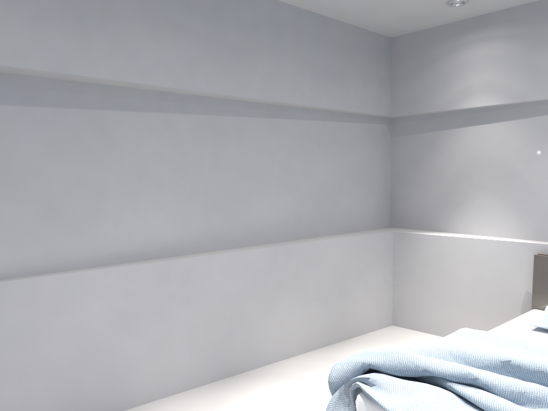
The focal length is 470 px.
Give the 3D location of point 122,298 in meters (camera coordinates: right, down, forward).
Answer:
(-0.92, 0.57, 2.90)

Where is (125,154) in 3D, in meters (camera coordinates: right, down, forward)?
(-0.93, -0.32, 2.96)

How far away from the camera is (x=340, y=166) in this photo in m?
4.28

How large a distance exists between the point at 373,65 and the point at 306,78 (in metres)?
0.92

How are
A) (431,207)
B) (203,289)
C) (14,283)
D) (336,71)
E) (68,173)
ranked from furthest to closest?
(431,207) → (336,71) → (203,289) → (68,173) → (14,283)

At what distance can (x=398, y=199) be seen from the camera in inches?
186

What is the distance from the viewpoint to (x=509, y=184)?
391cm

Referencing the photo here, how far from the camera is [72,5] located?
2.55 meters

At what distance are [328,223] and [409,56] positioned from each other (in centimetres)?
175

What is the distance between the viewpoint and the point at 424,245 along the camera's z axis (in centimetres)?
427

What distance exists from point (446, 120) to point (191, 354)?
297 centimetres

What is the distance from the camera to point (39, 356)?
2625 mm

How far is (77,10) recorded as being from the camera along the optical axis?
8.45 feet

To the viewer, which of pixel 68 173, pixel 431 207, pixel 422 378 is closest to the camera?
pixel 422 378

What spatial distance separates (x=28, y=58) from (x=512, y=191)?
3591mm

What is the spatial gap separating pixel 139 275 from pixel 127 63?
128 centimetres

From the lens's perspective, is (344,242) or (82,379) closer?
(82,379)

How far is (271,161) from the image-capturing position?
3.75 m

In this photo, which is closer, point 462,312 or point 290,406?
point 290,406

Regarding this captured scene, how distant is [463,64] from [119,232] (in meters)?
3.13

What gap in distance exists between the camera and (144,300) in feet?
9.79

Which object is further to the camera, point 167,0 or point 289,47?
point 289,47

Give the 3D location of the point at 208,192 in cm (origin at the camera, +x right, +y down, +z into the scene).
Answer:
(-47, -9, 337)
